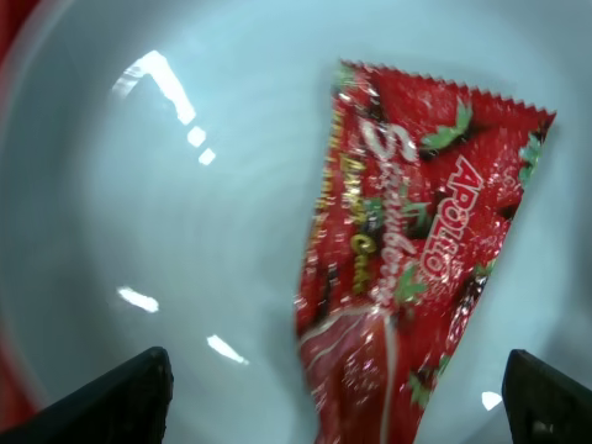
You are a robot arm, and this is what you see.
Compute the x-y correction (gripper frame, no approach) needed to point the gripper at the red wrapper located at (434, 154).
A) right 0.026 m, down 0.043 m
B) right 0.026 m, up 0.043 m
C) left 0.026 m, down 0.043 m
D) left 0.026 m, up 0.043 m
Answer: B) right 0.026 m, up 0.043 m
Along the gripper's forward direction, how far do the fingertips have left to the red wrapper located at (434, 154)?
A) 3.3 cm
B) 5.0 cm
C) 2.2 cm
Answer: A) 3.3 cm
